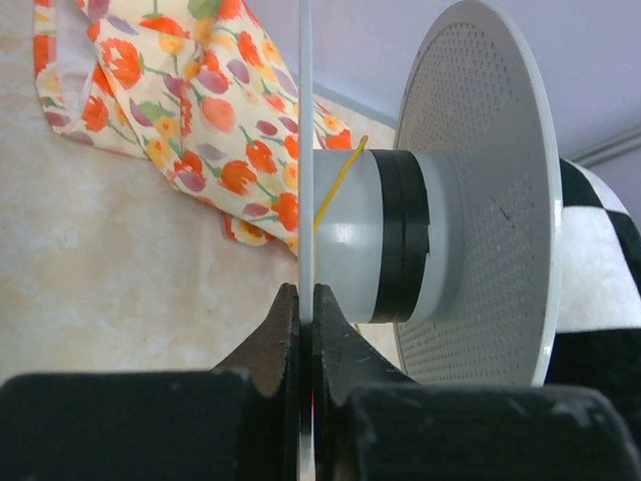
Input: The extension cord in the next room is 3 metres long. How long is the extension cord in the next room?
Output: The extension cord in the next room is 3 metres long.
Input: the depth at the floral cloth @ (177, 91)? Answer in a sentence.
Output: The depth of the floral cloth @ (177, 91) is 15.9 inches.
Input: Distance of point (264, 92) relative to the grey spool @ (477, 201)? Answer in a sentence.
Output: The grey spool @ (477, 201) and point (264, 92) sit about 12.3 inches from each other.
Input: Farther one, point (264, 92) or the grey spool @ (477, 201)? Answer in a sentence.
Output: Of the two, point (264, 92) and the grey spool @ (477, 201), the farther is point (264, 92).
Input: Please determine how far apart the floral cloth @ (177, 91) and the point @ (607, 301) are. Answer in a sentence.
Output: The estimated distance from the point @ (607, 301) to the floral cloth @ (177, 91) is 20.5 inches.
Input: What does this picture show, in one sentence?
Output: It shows a grey spool-like object with a perforated disc near my black gripper, with a floral cloth on a beige surface and some black-and-white material nearby.
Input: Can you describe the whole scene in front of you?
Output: My black gripper is at the bottom of the view, with a thin pale strip running straight up the middle of the picture. To the right is a grey spool-like object with a perforated disc, a black band and a piece of yellow cord, and some black-and-white material shows behind it. A cloth with orange, yellow and purple flowers lies on a beige surface beside a pale wall-like panel.
